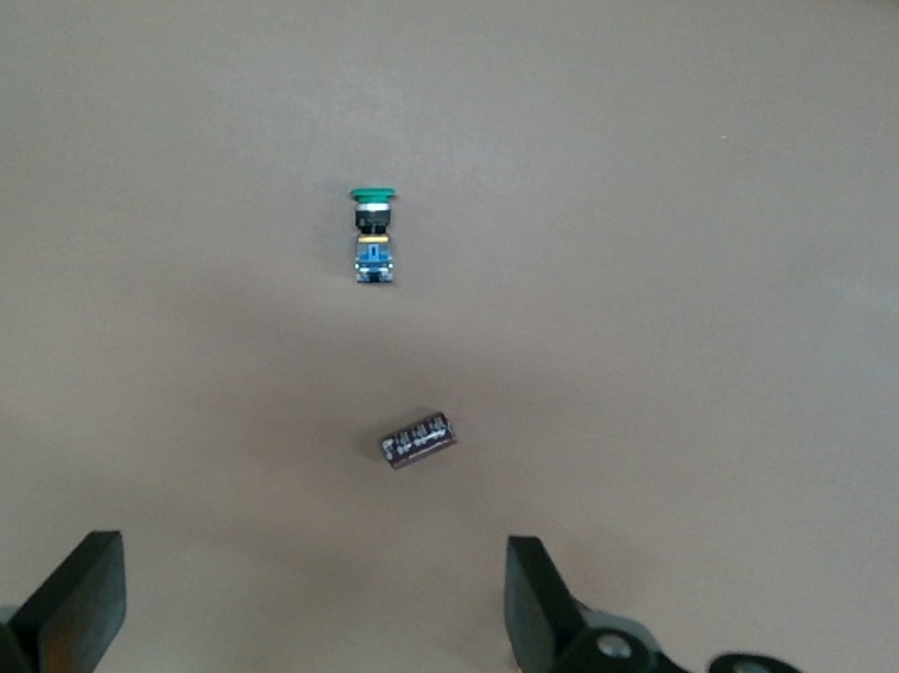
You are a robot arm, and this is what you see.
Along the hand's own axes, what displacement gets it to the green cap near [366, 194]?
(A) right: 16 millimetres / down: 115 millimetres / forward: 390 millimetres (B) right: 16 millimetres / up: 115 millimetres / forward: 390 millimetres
(B) right: 16 millimetres / up: 115 millimetres / forward: 390 millimetres
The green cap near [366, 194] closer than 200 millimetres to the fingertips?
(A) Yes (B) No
(B) No
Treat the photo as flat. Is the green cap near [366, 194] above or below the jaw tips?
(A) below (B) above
(B) above
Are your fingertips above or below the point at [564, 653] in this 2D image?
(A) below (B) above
(B) above
